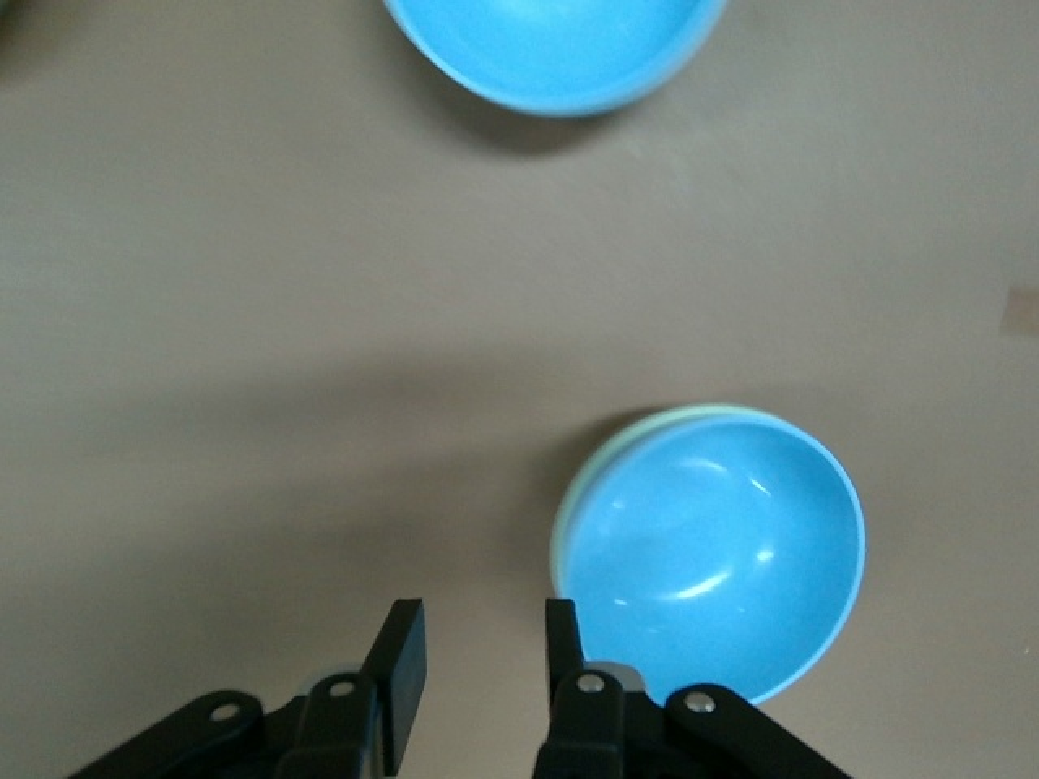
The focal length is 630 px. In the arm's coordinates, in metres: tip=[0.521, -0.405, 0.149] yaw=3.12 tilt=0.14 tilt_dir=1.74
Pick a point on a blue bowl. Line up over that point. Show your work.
Blue bowl: pixel (710, 552)
Where the gripper would land: (495, 449)
Offset right in the image ≈ 0.106 m
Offset up in the image ≈ -0.052 m
Image right, in the arm's axes = (cos(yaw), sin(yaw)) = (cos(3.12), sin(3.12)) = (-1.000, 0.022)
Image up, in the arm's axes = (-sin(yaw), cos(yaw)) = (-0.022, -1.000)
Move = offset right × image right + offset up × image up = 0.106 × (-1.000, 0.022) + (-0.052) × (-0.022, -1.000) = (-0.105, 0.054) m
New position = tip + move = (0.521, -0.405) + (-0.105, 0.054) = (0.416, -0.351) m
Length of the move = √((-0.105)² + 0.054²) = 0.118 m
Lined up to begin with (within 0.02 m)? 0.118 ≥ 0.02, so no
